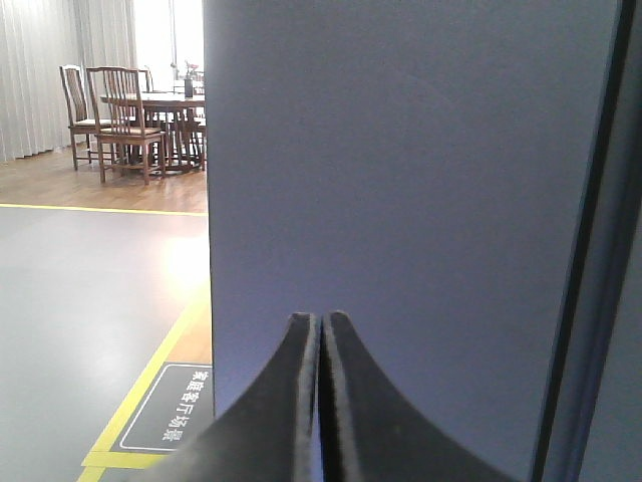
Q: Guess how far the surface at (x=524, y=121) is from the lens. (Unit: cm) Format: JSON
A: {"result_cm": 47.0}
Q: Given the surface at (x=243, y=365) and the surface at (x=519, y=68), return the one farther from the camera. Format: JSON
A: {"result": "surface at (x=243, y=365)"}
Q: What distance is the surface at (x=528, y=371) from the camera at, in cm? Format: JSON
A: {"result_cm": 54.4}
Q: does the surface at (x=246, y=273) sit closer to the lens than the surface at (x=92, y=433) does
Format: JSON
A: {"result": true}
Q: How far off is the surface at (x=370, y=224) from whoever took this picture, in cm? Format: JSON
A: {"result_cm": 49.9}
